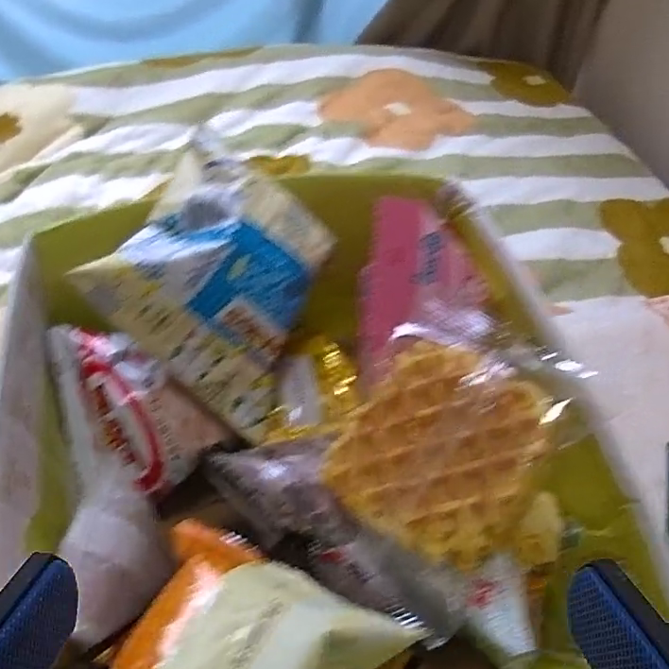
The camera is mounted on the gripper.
**Pushing the waffle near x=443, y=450 from its left side in the image, would it travel toward the edge or the middle of the photo?**
the edge

**If the waffle were knocked straight sideways toward the farther of the photo's left and right edges, which edge would it head for, left or right?**
left

